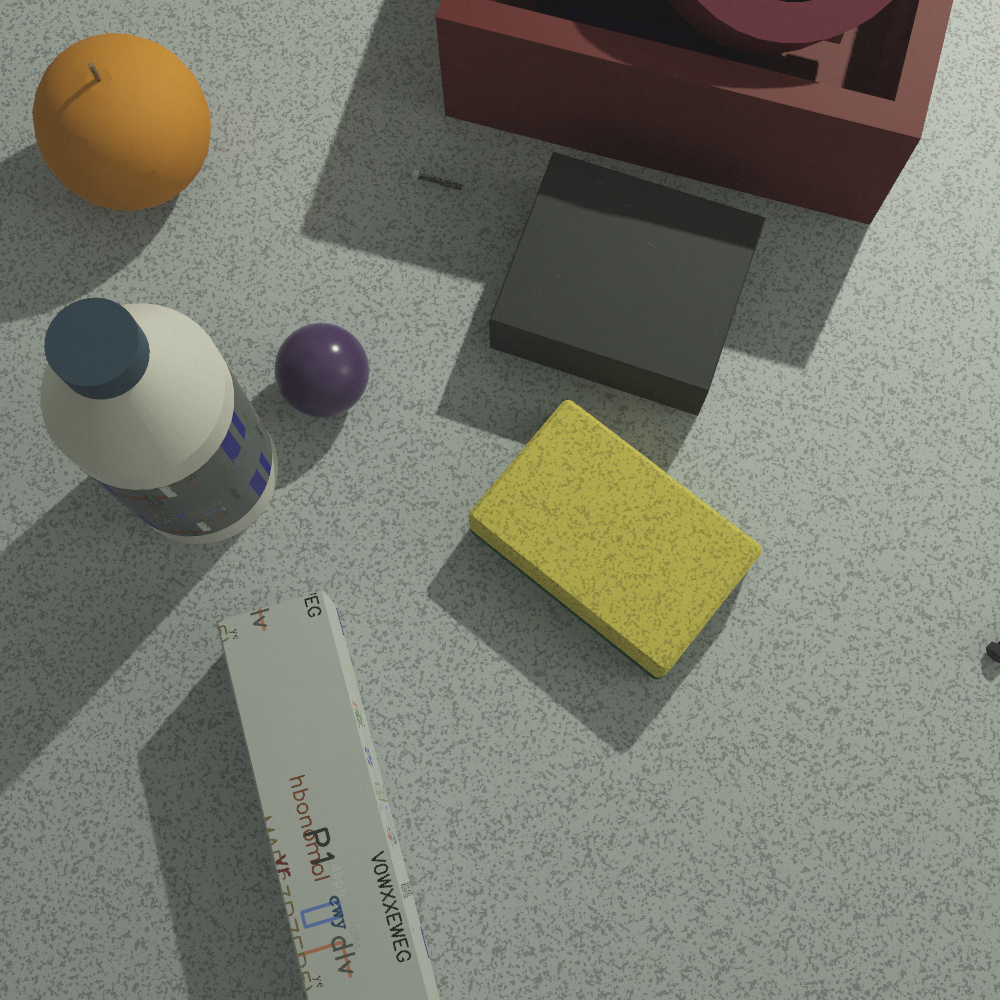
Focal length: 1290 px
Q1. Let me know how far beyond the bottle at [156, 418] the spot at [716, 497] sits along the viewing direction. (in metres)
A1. 0.117m.

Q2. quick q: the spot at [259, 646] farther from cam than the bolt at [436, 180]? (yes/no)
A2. No.

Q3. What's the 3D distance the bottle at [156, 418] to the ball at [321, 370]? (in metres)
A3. 0.105m.

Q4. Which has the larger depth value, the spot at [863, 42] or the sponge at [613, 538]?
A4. The spot at [863, 42].

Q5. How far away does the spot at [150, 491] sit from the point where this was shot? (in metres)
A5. 0.463m.

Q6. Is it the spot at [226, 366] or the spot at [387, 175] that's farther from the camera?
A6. The spot at [387, 175].

